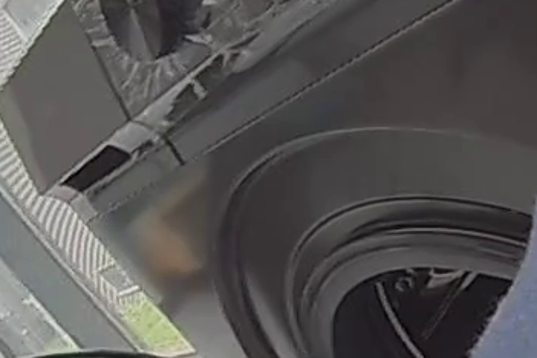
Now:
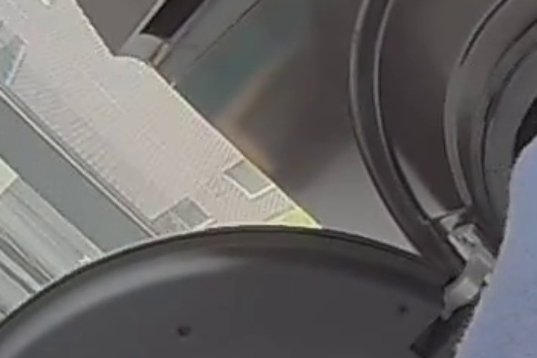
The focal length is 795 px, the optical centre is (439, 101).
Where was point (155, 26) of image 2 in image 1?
[71, 182]
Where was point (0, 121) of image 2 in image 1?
out of view
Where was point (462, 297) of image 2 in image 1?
out of view
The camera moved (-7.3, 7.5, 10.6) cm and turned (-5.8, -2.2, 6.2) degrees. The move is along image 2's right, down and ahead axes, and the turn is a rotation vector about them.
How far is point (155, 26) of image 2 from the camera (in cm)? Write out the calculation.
Match in image 1: (71, 182)
Lens distortion: too large to triangulate
Depth by eye ~ 45.5 cm
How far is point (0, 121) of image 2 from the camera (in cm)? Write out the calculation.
Match in image 1: out of view, so can't triangulate
Depth by eye ~ 251.8 cm
